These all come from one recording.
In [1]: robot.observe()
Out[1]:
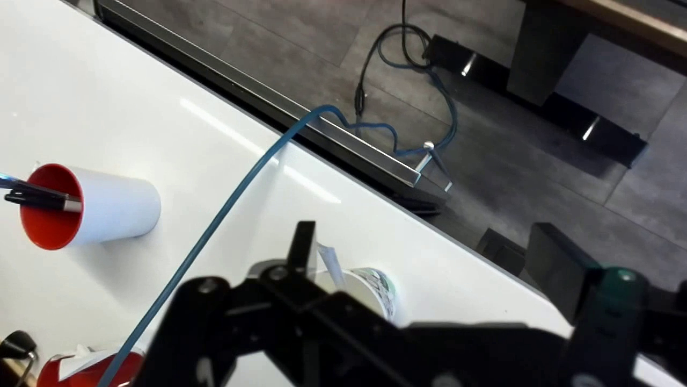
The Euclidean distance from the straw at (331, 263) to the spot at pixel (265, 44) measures 1354 millimeters.
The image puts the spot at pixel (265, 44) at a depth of 1454 millimeters.
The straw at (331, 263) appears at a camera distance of 277 millimeters.
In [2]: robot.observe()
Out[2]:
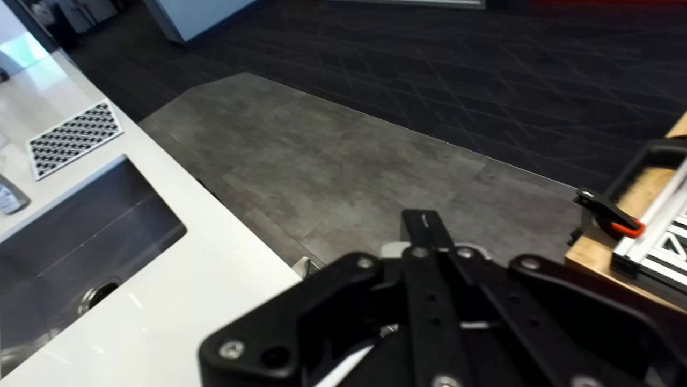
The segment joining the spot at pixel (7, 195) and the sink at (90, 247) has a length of 248 millimeters.
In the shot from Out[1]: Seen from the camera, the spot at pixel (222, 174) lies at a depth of 478 millimeters.
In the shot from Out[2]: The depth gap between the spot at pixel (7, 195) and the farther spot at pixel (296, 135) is 1560 millimeters.
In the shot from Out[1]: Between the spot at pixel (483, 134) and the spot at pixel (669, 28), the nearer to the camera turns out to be the spot at pixel (669, 28).
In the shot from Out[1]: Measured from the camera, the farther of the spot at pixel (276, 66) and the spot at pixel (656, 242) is the spot at pixel (276, 66).
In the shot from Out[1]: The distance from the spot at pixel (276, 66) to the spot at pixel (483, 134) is 770 millimeters.
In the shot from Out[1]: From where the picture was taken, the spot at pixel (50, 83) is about 570 millimeters away.
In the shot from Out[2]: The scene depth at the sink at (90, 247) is 1188 millimeters.
